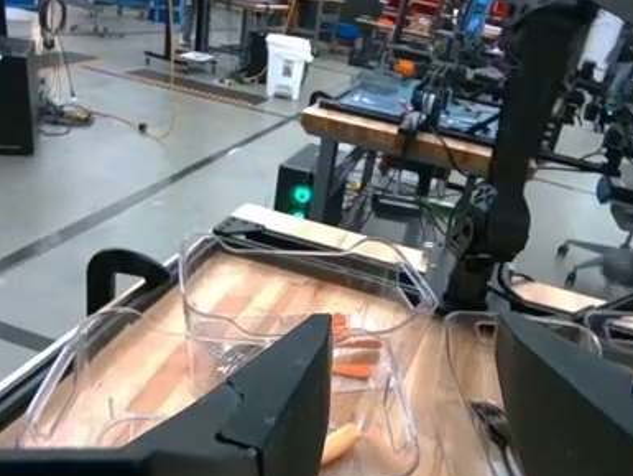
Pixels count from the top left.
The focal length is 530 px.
<question>So how far is the surface at (378,101) from the surface at (23,205)?
[A] 6.1 ft
[B] 3.9 ft</question>
<answer>A</answer>
<question>So how far is the surface at (119,244) from the surface at (245,160)?
[A] 18.0 ft
[B] 9.2 ft
[C] 35.0 ft
[D] 4.7 ft</question>
<answer>D</answer>
<question>So how far is the surface at (73,241) from the surface at (69,46)?
[A] 6.6 ft
[B] 1.6 ft
[C] 3.2 ft
[D] 13.5 ft</question>
<answer>D</answer>
<question>Does the camera see the surface at (378,101) from a shorter distance than the surface at (245,160)?
[A] Yes
[B] No</question>
<answer>A</answer>
<question>Give me the depth of the surface at (69,46).
[A] 40.3 ft
[B] 19.0 ft</question>
<answer>B</answer>
